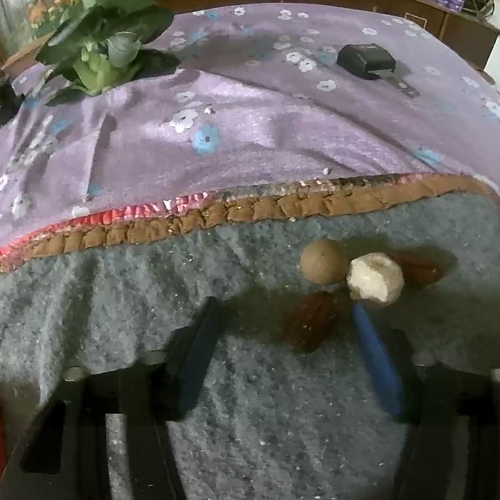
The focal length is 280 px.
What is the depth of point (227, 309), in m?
0.12
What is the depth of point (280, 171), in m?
0.16
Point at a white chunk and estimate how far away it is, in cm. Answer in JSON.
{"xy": [376, 280], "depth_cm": 11.4}
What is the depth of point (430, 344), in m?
0.12
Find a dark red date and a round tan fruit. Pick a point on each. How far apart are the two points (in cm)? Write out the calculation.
Dark red date: at (312, 321), depth ≈ 11.5 cm
Round tan fruit: at (322, 260), depth ≈ 12.0 cm
Gap across the image ≈ 2.6 cm
Depth gap = 12.0 - 11.5 = 0.5 cm
Total distance = √(gap across the image² + depth gap²) = √(2.6² + 0.5²) = 2.6 cm
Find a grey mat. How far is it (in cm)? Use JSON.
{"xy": [108, 305], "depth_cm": 11.9}
